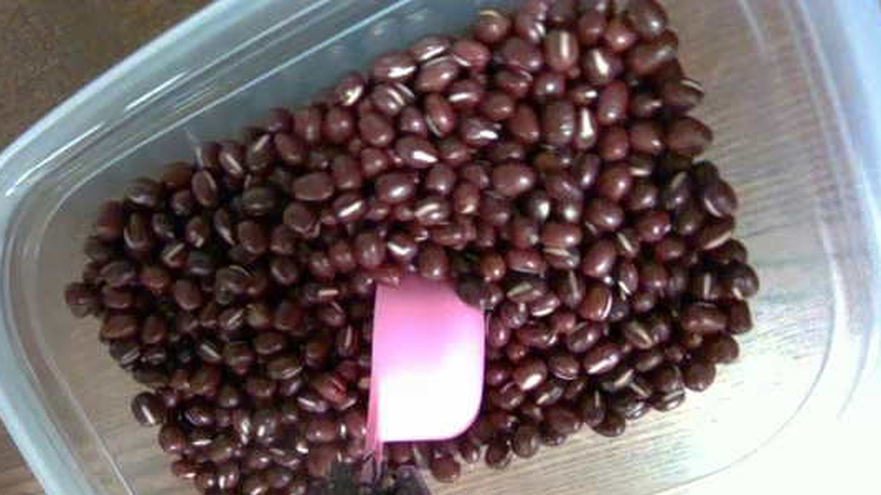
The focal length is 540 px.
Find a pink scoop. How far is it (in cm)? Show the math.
Position in the image: (426, 378)
Endpoints: (423, 440), (431, 283)
Size in pixels = √((431 − 423)² + (440 − 283)²) = 157 px
Physical size ≈ 3.2 cm
Depth = focal length × physical size / size in pixels = 540 × 3.2 / 157 = 11.0 cm
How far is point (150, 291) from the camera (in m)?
0.120
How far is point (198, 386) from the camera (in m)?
0.123
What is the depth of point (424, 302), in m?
0.109
